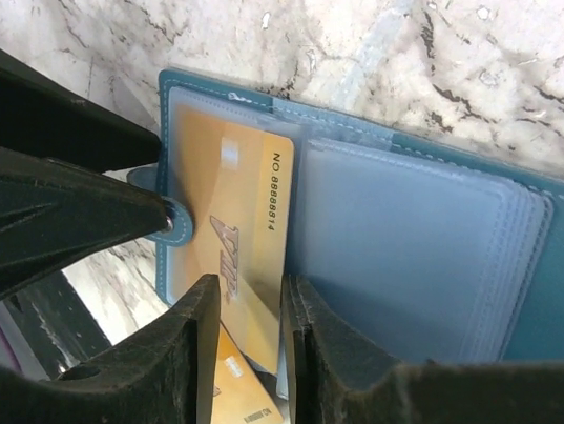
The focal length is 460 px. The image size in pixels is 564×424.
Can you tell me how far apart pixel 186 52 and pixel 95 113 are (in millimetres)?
41

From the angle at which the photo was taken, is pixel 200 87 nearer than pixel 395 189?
No

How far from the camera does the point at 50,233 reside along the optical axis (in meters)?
0.15

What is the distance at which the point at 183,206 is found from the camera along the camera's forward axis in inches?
6.76

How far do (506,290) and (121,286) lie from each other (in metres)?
0.20

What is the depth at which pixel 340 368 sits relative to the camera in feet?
0.24

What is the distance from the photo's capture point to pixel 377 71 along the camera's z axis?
0.400 ft

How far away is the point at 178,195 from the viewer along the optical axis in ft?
0.57

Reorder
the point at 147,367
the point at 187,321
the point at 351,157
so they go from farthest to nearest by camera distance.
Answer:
the point at 351,157 > the point at 187,321 > the point at 147,367

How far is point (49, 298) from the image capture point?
1.061 feet

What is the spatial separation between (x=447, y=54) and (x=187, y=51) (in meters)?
0.10

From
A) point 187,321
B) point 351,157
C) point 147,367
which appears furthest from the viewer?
point 351,157

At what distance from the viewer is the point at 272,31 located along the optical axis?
14.0cm

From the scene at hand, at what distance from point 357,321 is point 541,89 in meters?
0.08

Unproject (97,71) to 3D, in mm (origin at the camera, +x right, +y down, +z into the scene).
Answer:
(-85, -64, 208)

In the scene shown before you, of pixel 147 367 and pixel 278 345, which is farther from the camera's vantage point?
pixel 278 345

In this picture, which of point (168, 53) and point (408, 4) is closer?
point (408, 4)

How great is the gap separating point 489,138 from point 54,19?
0.21 meters

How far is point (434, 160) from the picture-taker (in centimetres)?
11.3

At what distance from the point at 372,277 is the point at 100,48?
15.9cm

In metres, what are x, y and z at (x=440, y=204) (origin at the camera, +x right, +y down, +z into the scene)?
(0.038, -0.002, 0.110)

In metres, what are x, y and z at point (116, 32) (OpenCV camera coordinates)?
(-0.070, -0.075, 0.192)

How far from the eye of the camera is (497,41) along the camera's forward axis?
0.335ft
